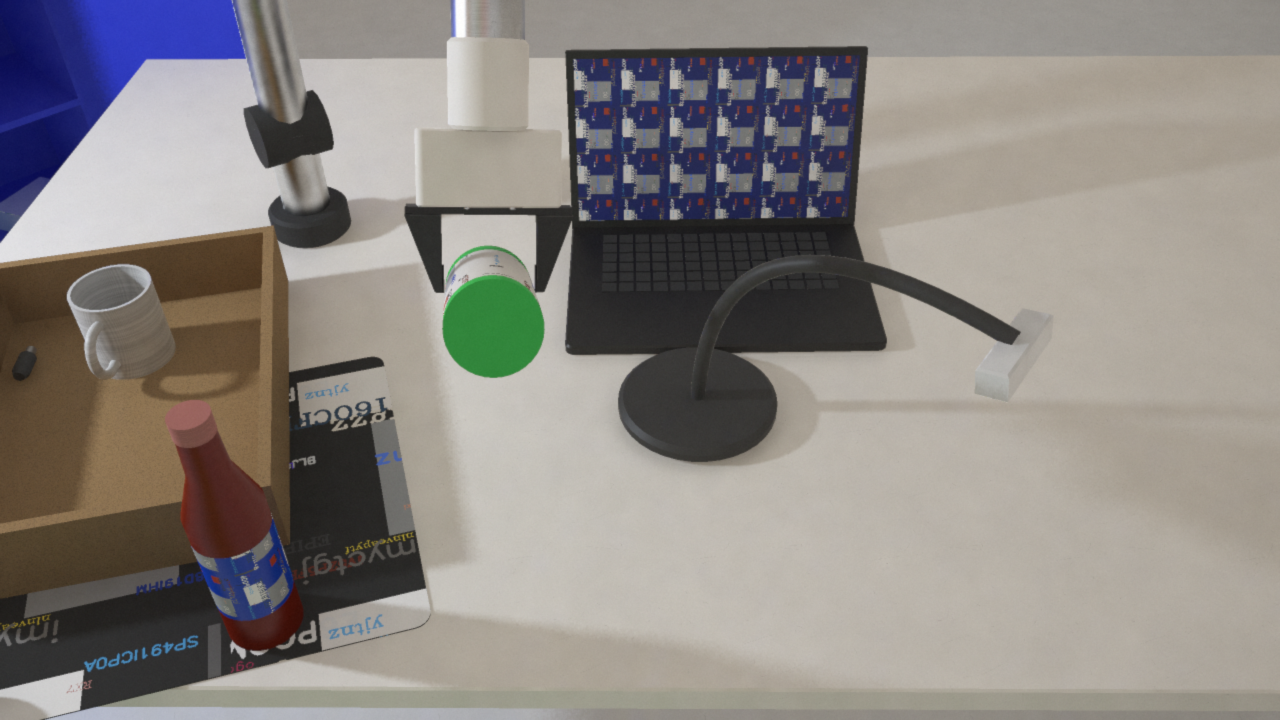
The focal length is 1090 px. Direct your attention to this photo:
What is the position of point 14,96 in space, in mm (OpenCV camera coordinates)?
(-1115, -470, 1948)

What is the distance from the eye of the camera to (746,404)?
1.062m

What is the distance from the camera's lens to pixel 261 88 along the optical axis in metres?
1.184

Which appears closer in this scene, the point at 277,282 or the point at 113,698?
the point at 113,698

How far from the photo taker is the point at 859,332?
1.154m

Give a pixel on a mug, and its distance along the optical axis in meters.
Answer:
(124, 328), 1.081 meters

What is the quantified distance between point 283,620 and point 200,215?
2.225ft

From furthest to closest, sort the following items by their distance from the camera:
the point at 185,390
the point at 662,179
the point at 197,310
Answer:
the point at 662,179 > the point at 197,310 > the point at 185,390

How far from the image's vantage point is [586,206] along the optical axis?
51.07 inches

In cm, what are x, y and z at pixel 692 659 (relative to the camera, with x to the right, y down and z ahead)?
(4.2, 23.7, 86.5)

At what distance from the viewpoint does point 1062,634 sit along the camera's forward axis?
2.887 ft

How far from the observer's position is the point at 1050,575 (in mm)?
925

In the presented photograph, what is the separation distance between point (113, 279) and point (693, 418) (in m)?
0.614

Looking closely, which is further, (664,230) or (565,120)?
(565,120)

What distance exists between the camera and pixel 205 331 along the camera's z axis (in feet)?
3.859

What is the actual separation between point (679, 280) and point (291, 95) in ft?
1.545

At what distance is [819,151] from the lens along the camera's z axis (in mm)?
1271

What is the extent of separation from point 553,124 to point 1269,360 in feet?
3.045
